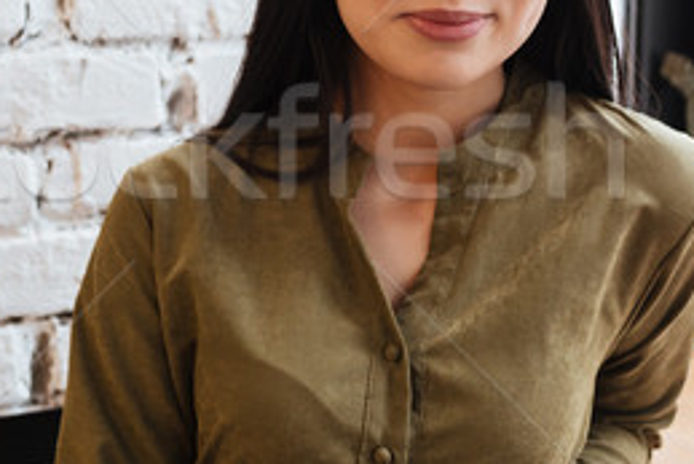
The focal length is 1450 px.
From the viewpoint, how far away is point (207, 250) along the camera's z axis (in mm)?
989

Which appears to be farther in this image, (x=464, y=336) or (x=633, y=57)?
(x=633, y=57)

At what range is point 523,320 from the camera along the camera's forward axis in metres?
1.00

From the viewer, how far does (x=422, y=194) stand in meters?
1.07

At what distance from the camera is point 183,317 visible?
0.99m

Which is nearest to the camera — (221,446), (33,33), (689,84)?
(221,446)

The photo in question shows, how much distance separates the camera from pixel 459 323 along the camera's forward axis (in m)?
0.99

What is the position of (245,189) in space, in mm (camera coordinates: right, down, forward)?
(-72, -30, 1024)

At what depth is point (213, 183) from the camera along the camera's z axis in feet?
3.34

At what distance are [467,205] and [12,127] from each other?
17.6 inches

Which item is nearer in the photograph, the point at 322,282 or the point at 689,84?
the point at 322,282

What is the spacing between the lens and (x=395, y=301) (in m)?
1.02

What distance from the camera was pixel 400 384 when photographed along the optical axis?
0.97 meters

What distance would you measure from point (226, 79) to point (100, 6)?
141 mm

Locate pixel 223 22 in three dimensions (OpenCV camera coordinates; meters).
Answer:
(-0.11, -0.19, 1.33)

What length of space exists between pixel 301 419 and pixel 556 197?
0.79 feet

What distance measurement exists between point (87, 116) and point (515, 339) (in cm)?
49

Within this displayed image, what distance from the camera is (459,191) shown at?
40.6 inches

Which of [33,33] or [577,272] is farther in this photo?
[33,33]

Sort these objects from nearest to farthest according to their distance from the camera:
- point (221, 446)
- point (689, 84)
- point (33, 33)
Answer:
1. point (221, 446)
2. point (33, 33)
3. point (689, 84)

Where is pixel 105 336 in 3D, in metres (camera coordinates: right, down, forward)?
(-0.17, 0.07, 0.99)

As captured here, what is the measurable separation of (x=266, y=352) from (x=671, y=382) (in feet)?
1.12

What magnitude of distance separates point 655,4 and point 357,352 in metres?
0.88
